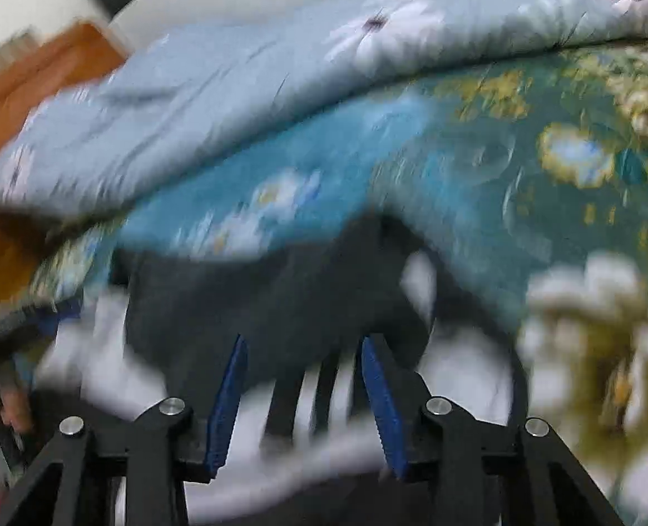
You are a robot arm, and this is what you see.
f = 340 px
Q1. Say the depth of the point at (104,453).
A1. About 5.9 centimeters from the camera.

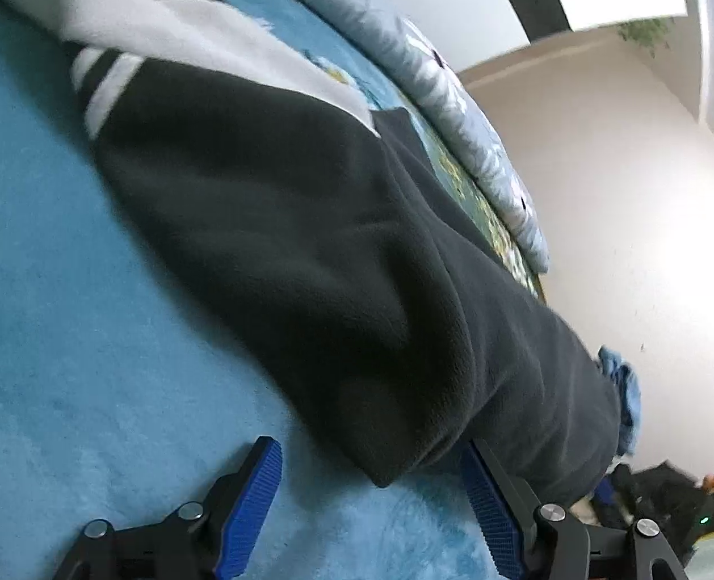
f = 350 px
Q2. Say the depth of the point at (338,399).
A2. About 12.8 centimeters from the camera.

